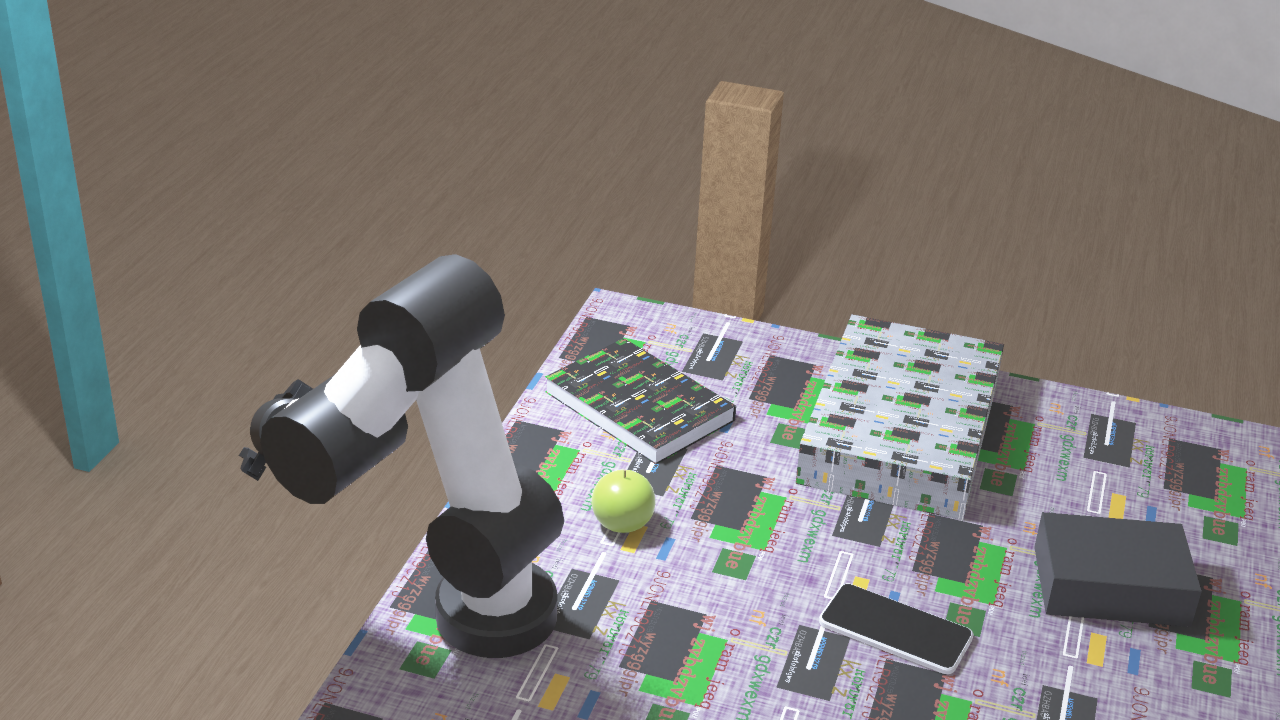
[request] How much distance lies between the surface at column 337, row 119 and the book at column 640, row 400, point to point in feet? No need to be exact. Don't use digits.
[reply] Eight feet
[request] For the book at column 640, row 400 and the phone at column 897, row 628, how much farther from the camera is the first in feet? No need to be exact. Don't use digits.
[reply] One foot
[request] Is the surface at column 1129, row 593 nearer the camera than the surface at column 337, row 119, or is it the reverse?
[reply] The surface at column 1129, row 593
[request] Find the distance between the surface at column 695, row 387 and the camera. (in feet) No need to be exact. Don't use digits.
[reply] Six feet
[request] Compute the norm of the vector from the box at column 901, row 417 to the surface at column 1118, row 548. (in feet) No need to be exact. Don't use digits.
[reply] One foot
